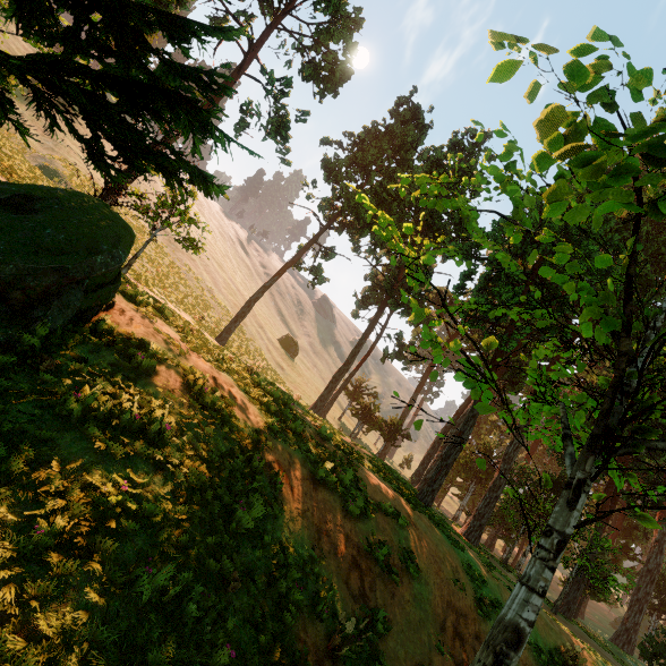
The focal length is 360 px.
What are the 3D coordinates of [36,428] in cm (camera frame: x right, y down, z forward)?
(-432, 140, 516)

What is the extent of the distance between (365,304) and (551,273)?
31771mm

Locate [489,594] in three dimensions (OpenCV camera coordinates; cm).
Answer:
(546, 913, 1282)

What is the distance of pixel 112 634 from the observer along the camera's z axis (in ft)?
12.2

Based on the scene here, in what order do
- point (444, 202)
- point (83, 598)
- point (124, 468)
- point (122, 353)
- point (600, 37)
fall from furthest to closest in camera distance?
point (444, 202)
point (122, 353)
point (124, 468)
point (83, 598)
point (600, 37)

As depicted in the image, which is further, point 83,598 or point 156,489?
point 156,489

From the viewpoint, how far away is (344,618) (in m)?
7.24

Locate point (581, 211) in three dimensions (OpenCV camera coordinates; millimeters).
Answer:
(2808, -1378, 4182)

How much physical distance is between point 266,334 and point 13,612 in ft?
156

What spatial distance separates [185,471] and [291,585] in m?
3.03

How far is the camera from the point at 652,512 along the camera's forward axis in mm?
40626

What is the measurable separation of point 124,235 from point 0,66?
194 inches

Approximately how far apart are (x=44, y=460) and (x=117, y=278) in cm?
445

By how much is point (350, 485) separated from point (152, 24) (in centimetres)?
1178

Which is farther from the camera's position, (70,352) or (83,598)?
(70,352)

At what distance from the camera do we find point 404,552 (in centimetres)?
1099

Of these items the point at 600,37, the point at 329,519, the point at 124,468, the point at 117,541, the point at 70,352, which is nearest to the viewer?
the point at 600,37

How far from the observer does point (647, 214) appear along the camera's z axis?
3.84 meters

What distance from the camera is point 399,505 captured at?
13.3 metres

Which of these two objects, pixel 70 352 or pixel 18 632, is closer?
pixel 18 632

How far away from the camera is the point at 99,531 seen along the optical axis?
450cm

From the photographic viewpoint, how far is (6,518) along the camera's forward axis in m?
4.11

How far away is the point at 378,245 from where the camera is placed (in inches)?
1113
